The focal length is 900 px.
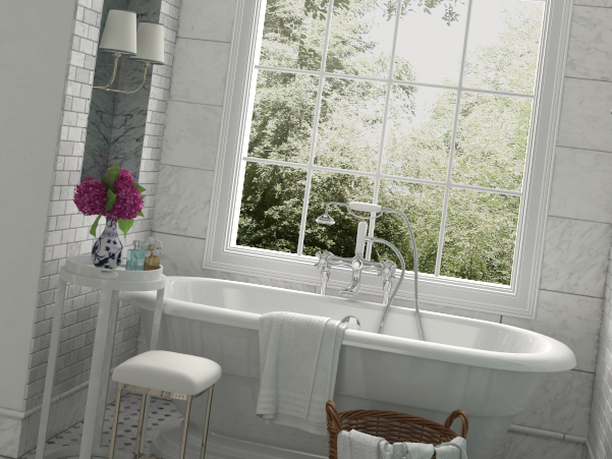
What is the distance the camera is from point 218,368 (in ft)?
12.3

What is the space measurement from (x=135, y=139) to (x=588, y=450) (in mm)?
2854

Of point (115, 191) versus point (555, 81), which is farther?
point (555, 81)

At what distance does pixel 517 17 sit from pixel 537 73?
17.2ft

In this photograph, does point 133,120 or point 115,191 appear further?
point 133,120

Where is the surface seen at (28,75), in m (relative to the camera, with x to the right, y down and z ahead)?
(-1.23, -0.68, 3.97)

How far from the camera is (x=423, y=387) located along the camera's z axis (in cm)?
386

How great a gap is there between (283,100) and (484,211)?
2559 mm

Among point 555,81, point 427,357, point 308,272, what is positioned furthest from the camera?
point 308,272

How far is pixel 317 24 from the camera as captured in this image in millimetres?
10042

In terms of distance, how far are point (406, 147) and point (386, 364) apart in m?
6.27

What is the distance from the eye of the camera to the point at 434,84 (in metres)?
4.81

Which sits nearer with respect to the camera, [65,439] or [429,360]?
[429,360]

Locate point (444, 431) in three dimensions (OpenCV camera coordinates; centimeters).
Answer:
(54, 79, 363)

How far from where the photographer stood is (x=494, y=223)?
9.77 metres

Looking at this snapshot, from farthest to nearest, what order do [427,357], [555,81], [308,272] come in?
[308,272] > [555,81] > [427,357]

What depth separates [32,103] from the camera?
3.97 meters

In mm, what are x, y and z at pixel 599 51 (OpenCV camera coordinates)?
(1525, -923, 4596)

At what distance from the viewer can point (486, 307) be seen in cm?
480

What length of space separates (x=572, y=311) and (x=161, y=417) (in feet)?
7.28

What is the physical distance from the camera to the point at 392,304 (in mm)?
4903

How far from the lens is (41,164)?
3976 millimetres

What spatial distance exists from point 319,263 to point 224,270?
2.14 feet
